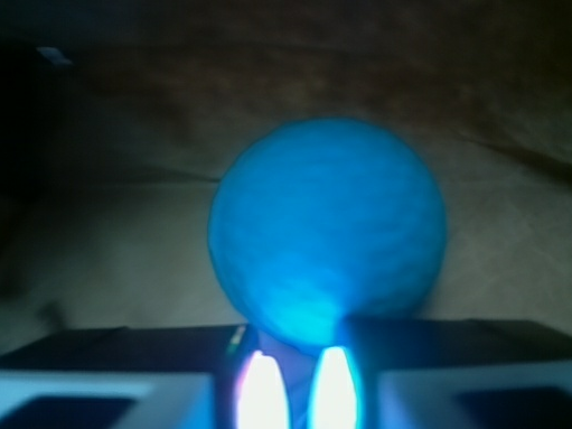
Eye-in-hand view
Which object lies further away from the lens, the spot at (466, 10) or the spot at (134, 150)?
spot at (134, 150)
what is distance of the spot at (178, 289) to the camera
(in centimetres) Digits only.
7.9
Tell me the distance from the viewpoint to the spot at (411, 105). (in centimetres) Digits only.
8.9
Tell me the distance between the camera and the spot at (104, 250). (in centimetres) Digits only.
8.3
If I'm looking through this camera, how far away is the spot at (356, 49) (centimetres)? Digits only.
8.0
Let me check the distance from the spot at (356, 49) to the spot at (178, 289). (in centimetres) Digits only.
6.4
Please compute the straight-line distance between the spot at (288, 20) and the spot at (104, 250). (in centimetres) Digits only.
6.4
Depth of the spot at (288, 20) from the viewer (centimetres)? Digits only.
7.6
